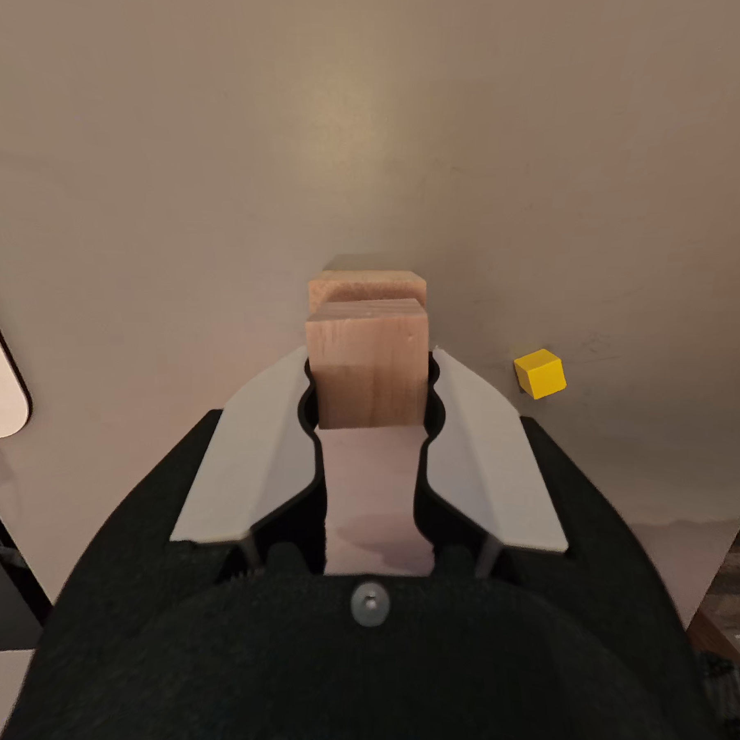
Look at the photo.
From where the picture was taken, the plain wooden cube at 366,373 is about 4 in away.
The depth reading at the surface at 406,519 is 10 in.
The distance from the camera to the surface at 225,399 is 8 in.
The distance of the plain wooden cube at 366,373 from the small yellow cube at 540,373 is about 5 in.
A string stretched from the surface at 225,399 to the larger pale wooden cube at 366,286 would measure 5 in.
